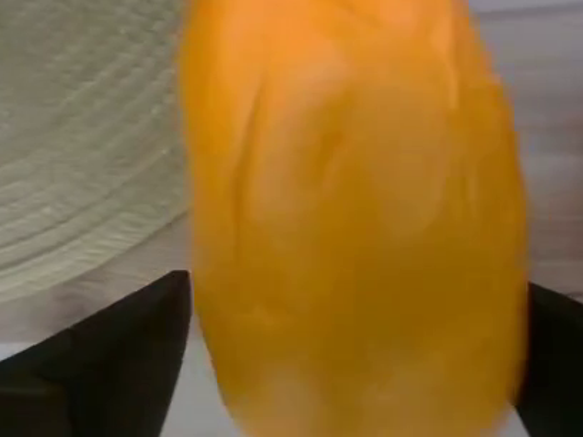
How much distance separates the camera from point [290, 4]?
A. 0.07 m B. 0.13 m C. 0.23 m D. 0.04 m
A. 0.07 m
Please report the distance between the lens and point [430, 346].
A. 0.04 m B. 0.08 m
B. 0.08 m
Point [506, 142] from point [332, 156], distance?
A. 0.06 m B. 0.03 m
B. 0.03 m
